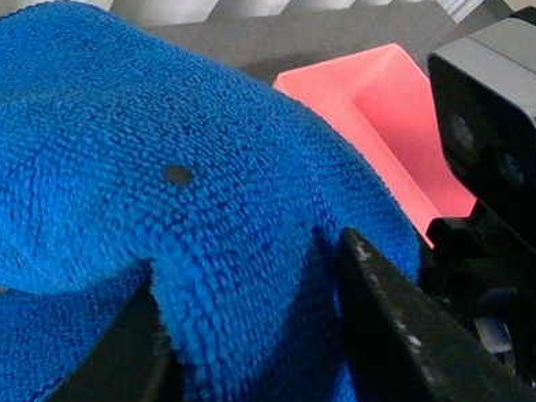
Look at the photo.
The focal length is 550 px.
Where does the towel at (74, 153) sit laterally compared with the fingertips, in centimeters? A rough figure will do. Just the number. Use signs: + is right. -3
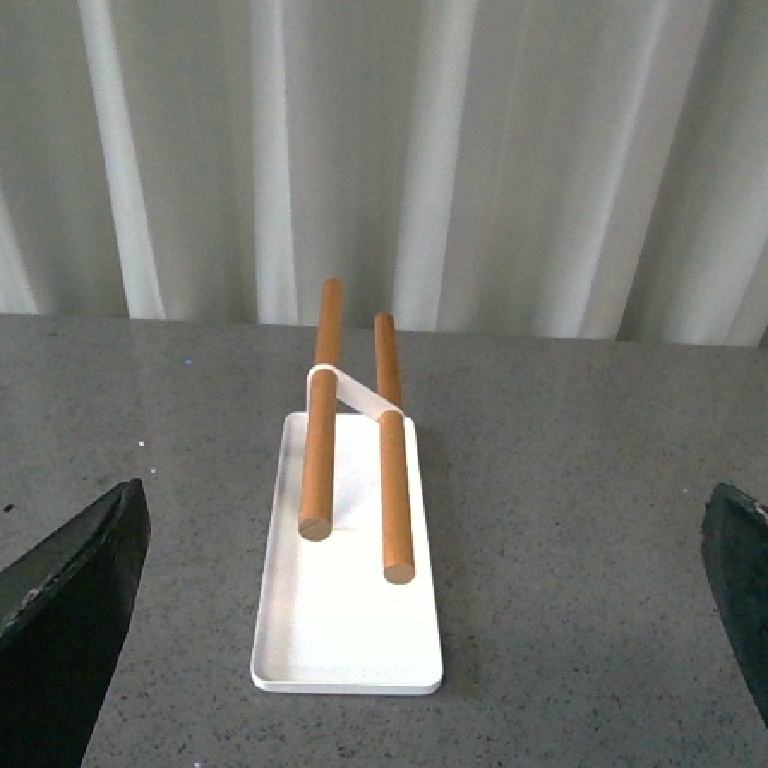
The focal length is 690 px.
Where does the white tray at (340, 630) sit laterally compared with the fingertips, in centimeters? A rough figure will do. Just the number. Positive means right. -2
